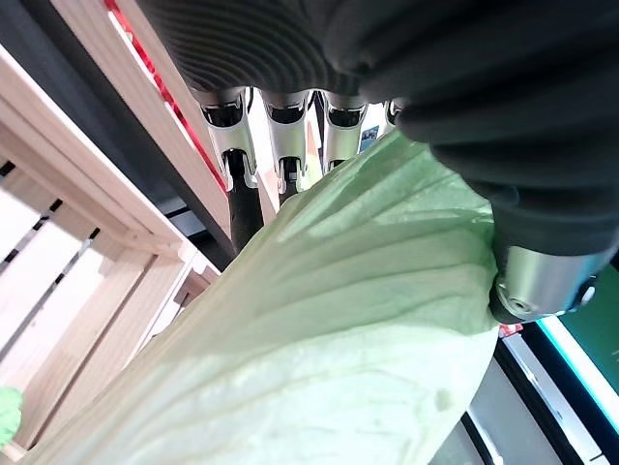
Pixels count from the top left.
(1) How far into the scene is the spot at pixel (1, 199), counting from the camera?
Solution: Roughly 0.396 metres.
(2) How far into the scene is the spot at pixel (188, 14), counting from the camera?
Solution: Roughly 0.067 metres.
(3) How far into the scene is the spot at pixel (476, 201), counting from the camera?
Solution: Roughly 0.098 metres.
(4) How far into the scene is the spot at pixel (70, 219), counting from the camera?
Solution: Roughly 0.483 metres.
(5) How far into the scene is the spot at pixel (323, 360), counting from the camera?
Solution: Roughly 0.089 metres.
(6) How far into the scene is the spot at pixel (187, 345), counting from the camera?
Solution: Roughly 0.087 metres.
